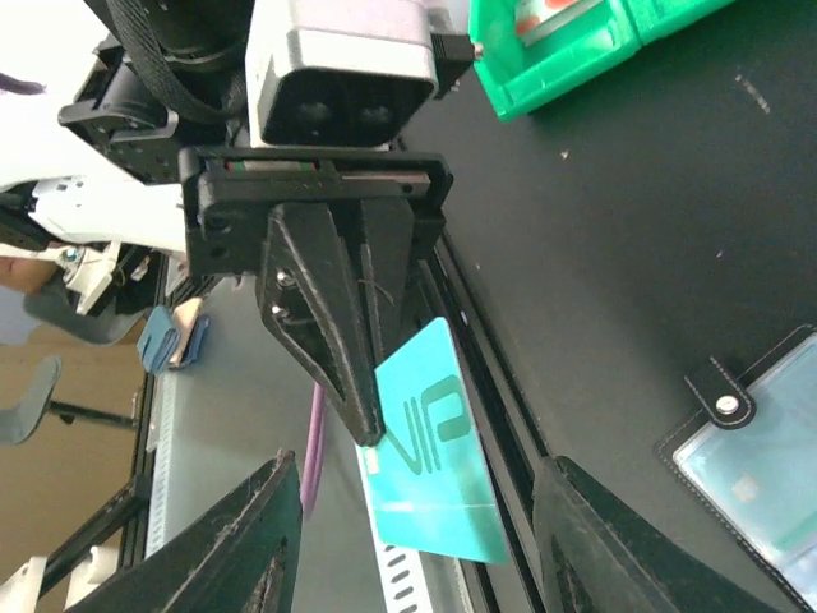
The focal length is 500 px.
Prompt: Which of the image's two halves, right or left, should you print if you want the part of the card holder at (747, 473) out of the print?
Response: left

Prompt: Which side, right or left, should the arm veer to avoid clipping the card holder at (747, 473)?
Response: left

